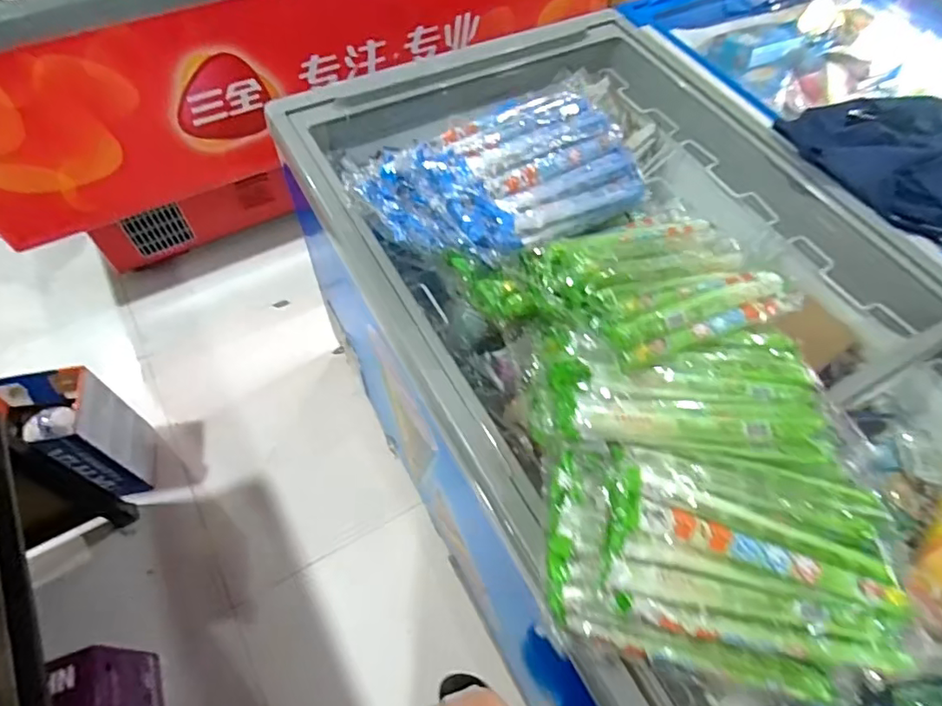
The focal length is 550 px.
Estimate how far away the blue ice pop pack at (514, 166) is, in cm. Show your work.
Edge pixels: (379, 233), (622, 132)
Actual span ≈ 37.0 cm
Span in the image = √((622 − 379)² + (233 − 132)²) = 263 px
Distance = focal length × actual span ÷ span in the image = 550 × 37.0 ÷ 263 = 77.4 cm
